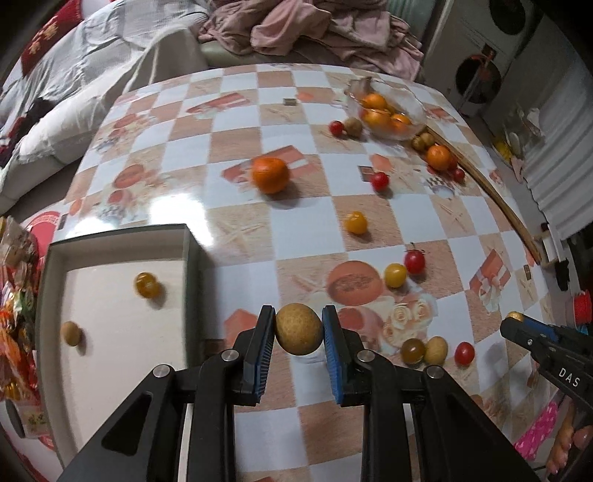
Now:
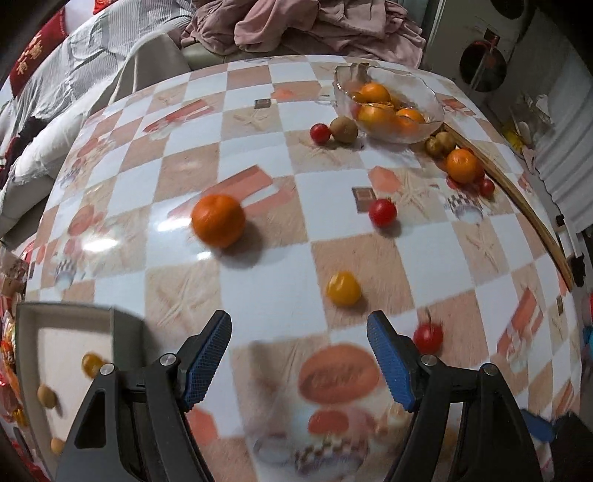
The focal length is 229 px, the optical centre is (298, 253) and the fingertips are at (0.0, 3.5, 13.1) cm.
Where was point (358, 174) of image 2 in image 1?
[363, 157]
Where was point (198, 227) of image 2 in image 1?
[257, 177]
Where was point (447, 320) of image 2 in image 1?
[427, 256]
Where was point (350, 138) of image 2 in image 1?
[357, 133]
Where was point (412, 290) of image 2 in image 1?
[401, 232]
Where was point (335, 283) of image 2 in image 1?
[350, 217]
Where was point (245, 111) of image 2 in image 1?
[277, 106]
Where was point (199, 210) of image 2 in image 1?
[259, 166]
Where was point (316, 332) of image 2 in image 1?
[337, 252]
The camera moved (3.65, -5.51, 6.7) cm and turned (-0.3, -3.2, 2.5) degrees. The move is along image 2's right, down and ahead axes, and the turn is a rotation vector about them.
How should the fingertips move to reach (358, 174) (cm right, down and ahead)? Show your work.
Same point in image 1: (363, 157)
Lens distortion: too large to triangulate
Depth: about 19.0 cm
Right of the camera: about 5.3 cm
Down from the camera: about -7.0 cm
From the fingertips = (right, down, depth) - fingertips = (5.3, -7.0, 19.0) - (0.0, 3.5, 13.1) = (5.3, -10.5, 5.9) cm
If I closed now, would that point be between the fingertips? no
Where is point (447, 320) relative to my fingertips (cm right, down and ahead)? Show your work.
Same point in image 1: (427, 256)
Lens distortion: too large to triangulate
Depth: about 14.2 cm
Right of the camera: about 11.2 cm
Down from the camera: about 5.1 cm
From the fingertips = (right, down, depth) - fingertips = (11.2, 5.1, 14.2) - (0.0, 3.5, 13.1) = (11.2, 1.6, 1.1) cm
If I closed now, would that point be between the fingertips? no
